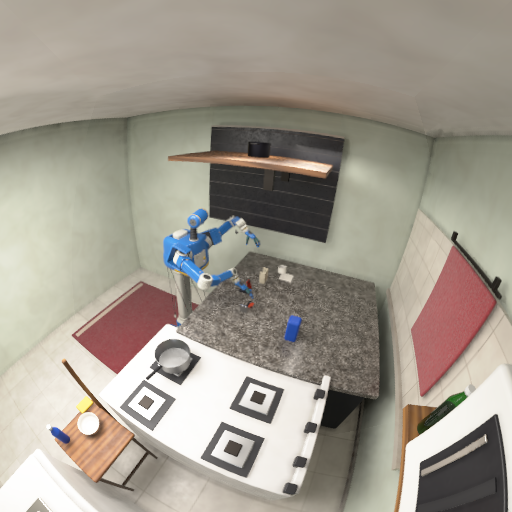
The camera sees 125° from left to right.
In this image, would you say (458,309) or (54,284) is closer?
(458,309)

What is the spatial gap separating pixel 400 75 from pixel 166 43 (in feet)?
2.73

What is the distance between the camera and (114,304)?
2969mm

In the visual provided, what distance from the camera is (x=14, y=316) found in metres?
1.69

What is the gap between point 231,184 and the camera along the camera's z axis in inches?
98.09

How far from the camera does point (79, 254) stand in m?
2.62

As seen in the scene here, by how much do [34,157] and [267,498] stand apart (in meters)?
3.92

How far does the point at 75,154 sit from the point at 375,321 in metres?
3.84

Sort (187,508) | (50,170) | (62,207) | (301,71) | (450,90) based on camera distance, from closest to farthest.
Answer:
(450,90)
(301,71)
(187,508)
(50,170)
(62,207)

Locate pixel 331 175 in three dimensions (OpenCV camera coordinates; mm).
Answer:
(719, -766, 2066)

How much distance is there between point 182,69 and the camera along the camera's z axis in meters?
0.83

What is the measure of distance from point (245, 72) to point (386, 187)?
172.7 cm

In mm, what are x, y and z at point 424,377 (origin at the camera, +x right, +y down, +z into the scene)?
(971, 700, 979)

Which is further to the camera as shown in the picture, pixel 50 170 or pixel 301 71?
pixel 50 170

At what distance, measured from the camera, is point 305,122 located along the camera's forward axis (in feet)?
6.60

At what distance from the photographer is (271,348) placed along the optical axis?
5.200 ft

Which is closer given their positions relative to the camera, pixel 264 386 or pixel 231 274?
pixel 264 386

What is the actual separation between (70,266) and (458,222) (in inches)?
161.60

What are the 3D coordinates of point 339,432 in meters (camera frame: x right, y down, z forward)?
(0.798, 1.688, 1.701)

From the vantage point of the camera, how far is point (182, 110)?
2380 millimetres

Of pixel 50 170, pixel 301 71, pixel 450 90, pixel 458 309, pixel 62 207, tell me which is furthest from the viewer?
pixel 62 207

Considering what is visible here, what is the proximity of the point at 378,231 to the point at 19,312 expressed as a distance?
4299mm

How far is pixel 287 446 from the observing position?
3.191 feet
